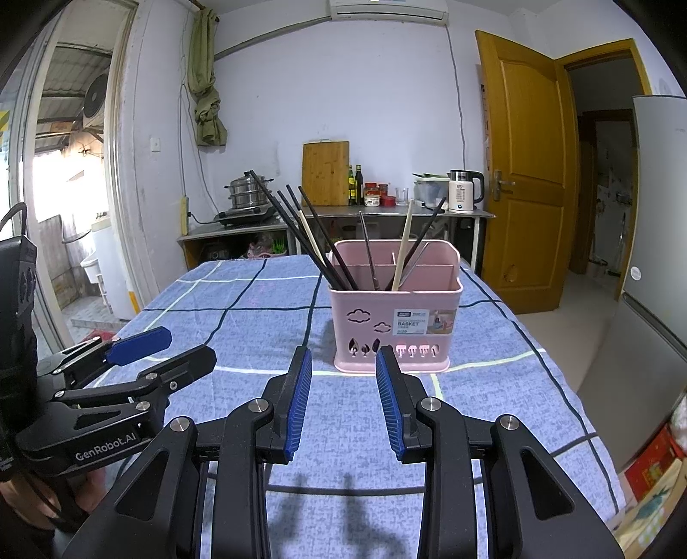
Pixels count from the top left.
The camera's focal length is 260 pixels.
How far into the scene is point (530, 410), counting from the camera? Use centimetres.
21.6
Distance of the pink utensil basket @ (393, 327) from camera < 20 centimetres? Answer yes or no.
No.
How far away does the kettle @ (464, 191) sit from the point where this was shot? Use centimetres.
122.8
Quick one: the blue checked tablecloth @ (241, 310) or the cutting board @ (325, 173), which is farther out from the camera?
cutting board
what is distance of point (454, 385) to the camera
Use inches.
10.8
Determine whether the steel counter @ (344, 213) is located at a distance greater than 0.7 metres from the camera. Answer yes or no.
Yes.
